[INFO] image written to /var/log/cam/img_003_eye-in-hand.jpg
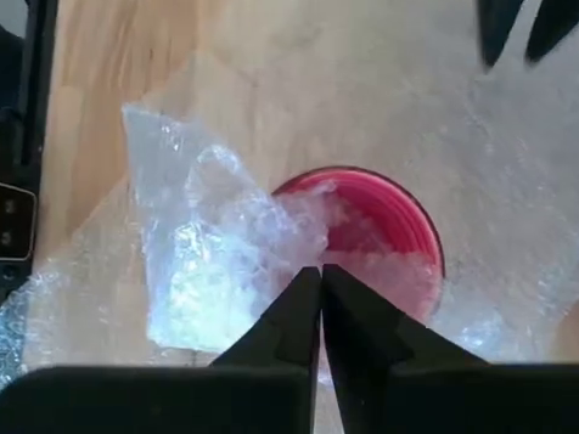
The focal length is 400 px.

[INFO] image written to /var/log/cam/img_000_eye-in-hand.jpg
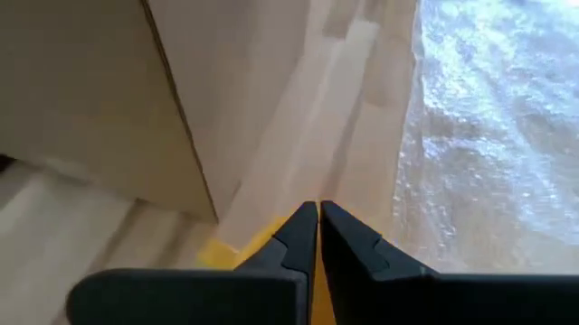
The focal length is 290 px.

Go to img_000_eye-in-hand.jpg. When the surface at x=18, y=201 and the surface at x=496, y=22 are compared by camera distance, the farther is the surface at x=496, y=22.
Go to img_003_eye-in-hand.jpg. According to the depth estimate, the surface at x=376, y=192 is 0.18 m from the camera.
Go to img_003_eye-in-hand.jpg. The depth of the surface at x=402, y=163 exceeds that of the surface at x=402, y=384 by 0.23 m.
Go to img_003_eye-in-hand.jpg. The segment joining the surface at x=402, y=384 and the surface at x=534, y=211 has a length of 0.29 m.
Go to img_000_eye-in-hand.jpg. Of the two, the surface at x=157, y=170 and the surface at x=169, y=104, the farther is the surface at x=157, y=170.
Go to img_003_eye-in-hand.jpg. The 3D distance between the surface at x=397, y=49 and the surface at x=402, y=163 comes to 0.09 m.
